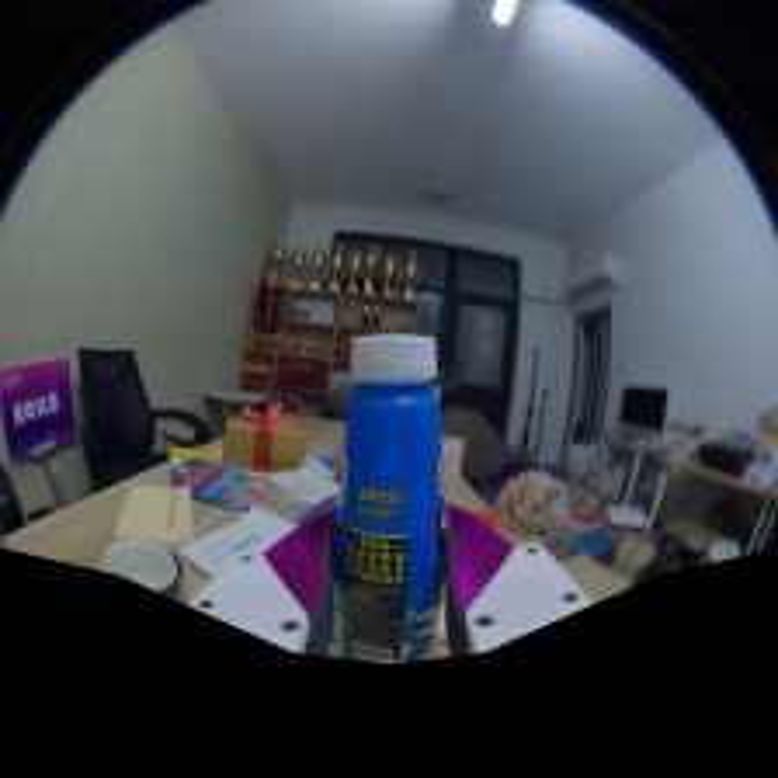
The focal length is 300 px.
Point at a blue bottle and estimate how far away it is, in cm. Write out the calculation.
Pixel: (390, 487)
Edge pixels: (346, 495), (444, 498)
Size in pixels = √((444 - 346)² + (498 - 495)²) = 98 px
Actual size ≈ 3.4 cm
Depth = focal length · actual size / size in pixels = 300 · 3.4 / 98 = 10.4 cm
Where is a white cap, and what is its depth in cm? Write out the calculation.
Pixel: (394, 356)
Edge pixels: (394, 335), (394, 383)
Size in pixels = 383 - 335 = 48 px
Actual size ≈ 1.6 cm
Depth = focal length · actual size / size in pixels = 300 · 1.6 / 48 = 10.0 cm
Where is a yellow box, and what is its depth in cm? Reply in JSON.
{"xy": [265, 439], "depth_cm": 68.0}
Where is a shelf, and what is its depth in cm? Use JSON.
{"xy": [338, 307], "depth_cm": 308.9}
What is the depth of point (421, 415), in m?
0.10
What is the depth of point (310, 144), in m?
2.02
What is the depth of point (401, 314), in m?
3.19
